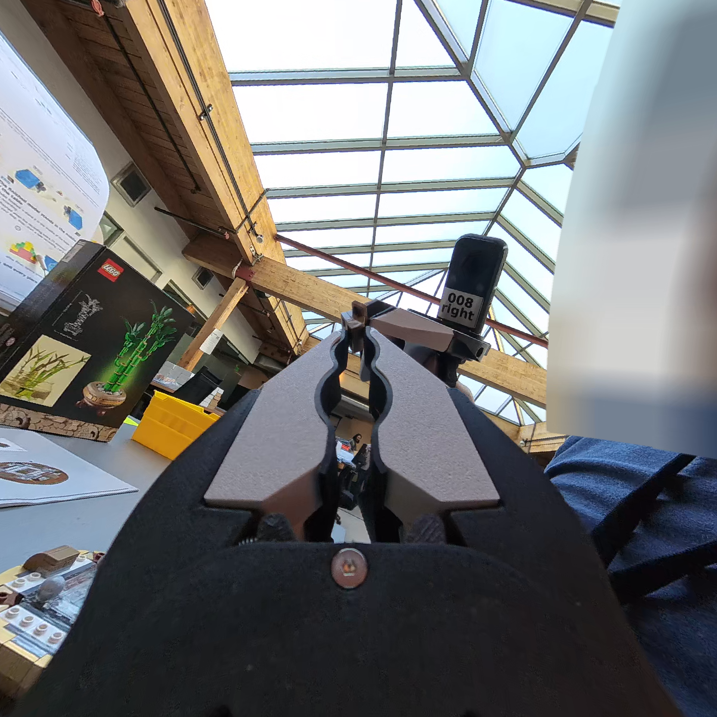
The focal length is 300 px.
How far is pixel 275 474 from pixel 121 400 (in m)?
0.58

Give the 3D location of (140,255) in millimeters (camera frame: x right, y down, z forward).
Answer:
(-3433, -1612, 4731)

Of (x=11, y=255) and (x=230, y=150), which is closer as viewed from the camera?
(x=11, y=255)

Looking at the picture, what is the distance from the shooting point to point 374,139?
14.393 ft

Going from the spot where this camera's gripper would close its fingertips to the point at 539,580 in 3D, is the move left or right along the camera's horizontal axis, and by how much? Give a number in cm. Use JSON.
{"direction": "right", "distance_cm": 3.2}

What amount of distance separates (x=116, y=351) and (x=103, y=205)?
31.5 cm

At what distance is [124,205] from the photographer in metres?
4.15

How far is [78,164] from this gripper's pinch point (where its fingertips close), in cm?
70.4

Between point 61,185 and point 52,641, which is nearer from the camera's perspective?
point 52,641

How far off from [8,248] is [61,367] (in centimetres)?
19.8

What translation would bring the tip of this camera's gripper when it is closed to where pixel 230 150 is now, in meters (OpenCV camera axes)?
(-1.613, -2.620, 3.654)

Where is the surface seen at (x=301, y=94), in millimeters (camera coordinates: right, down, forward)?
(-708, -3286, 3742)

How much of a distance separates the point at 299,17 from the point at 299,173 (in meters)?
1.76

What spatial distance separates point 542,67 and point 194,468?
4.99 meters

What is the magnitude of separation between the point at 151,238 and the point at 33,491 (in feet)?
18.75

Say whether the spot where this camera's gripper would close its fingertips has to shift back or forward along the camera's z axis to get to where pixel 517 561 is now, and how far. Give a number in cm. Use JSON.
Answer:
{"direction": "back", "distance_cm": 9.9}

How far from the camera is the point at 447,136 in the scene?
4453mm

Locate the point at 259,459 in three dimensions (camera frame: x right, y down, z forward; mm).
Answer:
(-24, 25, 73)

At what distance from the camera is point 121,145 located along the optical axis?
381.4cm

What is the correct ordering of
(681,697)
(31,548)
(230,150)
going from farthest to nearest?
(230,150) > (31,548) > (681,697)

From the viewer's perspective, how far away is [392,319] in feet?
0.54

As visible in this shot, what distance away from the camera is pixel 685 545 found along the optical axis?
16.2cm

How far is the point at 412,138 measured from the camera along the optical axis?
14.556 feet

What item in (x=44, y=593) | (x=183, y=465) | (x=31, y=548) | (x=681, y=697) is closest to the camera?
(x=183, y=465)

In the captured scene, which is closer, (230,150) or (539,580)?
(539,580)

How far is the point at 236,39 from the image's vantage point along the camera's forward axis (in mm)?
3223

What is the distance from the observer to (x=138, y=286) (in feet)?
1.57
